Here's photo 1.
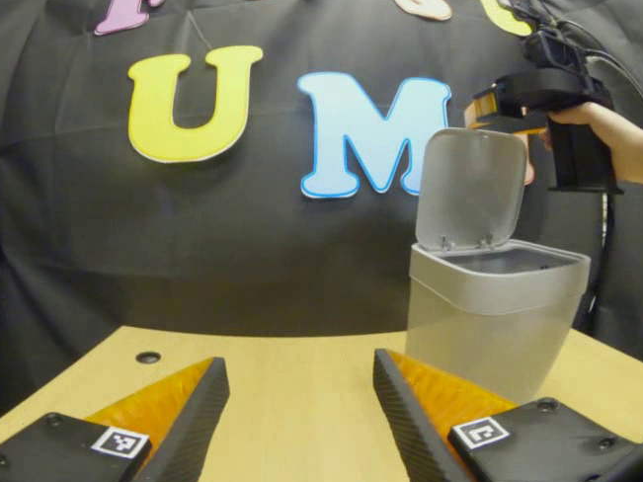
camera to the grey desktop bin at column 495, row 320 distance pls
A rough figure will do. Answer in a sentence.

Seen from the camera, the grey desktop bin at column 495, row 320 lies at a depth of 30 cm.

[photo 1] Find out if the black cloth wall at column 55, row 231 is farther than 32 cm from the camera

yes

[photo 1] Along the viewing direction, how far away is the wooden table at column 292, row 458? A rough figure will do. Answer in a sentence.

From the lens, the wooden table at column 292, row 458 is about 33 cm away.

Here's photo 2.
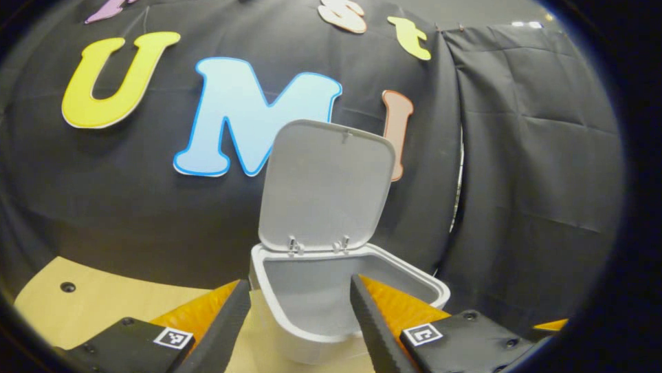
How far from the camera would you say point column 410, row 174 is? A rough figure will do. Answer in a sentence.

Point column 410, row 174 has a depth from the camera of 75 cm.

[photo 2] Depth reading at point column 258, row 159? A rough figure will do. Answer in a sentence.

Along the camera's viewing axis, point column 258, row 159 is 50 cm out.

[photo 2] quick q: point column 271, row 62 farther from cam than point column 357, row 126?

no

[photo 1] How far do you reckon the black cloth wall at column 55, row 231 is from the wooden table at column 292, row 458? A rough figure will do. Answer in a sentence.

In the real scene, the black cloth wall at column 55, row 231 and the wooden table at column 292, row 458 are separated by 80 cm, point to point.

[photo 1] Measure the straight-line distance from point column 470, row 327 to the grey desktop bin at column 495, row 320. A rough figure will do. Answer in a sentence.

The straight-line distance between point column 470, row 327 and the grey desktop bin at column 495, row 320 is 3 cm.

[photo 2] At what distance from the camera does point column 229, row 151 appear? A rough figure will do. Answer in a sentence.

The depth of point column 229, row 151 is 46 cm.

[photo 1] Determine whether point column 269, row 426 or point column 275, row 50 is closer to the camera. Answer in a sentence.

Of point column 269, row 426 and point column 275, row 50, the lower depth value goes to point column 269, row 426.

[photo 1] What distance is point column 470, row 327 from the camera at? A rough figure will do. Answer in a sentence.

From the lens, point column 470, row 327 is about 32 cm away.

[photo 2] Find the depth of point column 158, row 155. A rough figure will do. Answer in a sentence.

The depth of point column 158, row 155 is 38 cm.

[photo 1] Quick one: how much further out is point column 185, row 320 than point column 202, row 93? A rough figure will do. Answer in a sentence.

The additional distance from the camera to point column 185, row 320, beyond point column 202, row 93, is 9 cm.

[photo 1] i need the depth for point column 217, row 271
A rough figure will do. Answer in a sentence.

Looking through the camera, point column 217, row 271 is about 70 cm away.

